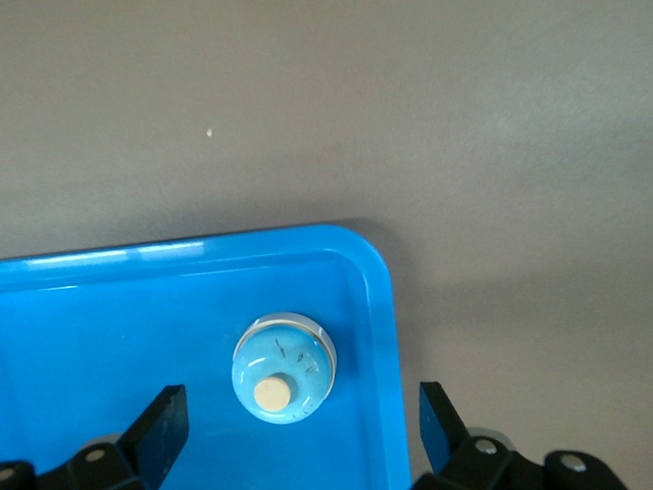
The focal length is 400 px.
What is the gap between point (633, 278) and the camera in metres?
0.231

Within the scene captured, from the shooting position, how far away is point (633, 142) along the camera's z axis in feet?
0.721

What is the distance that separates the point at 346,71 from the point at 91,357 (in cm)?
25.1

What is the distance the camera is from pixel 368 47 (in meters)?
0.224

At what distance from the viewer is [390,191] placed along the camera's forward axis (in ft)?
0.774

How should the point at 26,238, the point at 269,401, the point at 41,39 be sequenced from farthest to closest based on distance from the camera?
the point at 26,238 → the point at 41,39 → the point at 269,401

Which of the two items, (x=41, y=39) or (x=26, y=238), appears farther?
(x=26, y=238)

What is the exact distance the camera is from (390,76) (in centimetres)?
22.6

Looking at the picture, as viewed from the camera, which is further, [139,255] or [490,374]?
[490,374]

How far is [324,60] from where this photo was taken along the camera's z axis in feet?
0.747

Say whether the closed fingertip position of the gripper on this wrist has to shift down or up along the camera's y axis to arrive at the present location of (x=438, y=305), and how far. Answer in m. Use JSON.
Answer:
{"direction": "up", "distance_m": 0.023}

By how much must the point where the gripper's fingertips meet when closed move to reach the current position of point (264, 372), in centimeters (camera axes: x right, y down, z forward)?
(-2.4, 0.9, 5.3)

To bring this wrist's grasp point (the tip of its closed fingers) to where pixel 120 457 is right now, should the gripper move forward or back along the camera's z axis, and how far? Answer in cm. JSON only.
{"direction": "back", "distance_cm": 6.1}

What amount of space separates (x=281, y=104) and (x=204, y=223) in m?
0.087

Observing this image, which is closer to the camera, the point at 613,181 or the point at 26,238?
the point at 613,181

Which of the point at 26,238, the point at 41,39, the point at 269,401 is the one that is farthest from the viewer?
the point at 26,238

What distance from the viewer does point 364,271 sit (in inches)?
8.36

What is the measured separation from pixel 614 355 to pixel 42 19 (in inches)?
15.93

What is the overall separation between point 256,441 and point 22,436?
17.2cm

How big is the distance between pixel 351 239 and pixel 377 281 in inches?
1.04

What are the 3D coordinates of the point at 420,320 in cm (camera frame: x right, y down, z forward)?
(5.7, 4.6, 24.7)

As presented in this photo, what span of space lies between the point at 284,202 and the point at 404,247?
78mm

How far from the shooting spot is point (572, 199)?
8.95 inches

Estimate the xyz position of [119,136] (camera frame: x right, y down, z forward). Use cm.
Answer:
(-13.1, -6.9, 24.5)

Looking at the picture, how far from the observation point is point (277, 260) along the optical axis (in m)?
0.235

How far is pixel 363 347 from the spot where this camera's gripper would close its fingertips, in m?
0.080

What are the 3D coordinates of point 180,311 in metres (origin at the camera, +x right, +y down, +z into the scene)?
(-0.097, 0.043, 0.258)
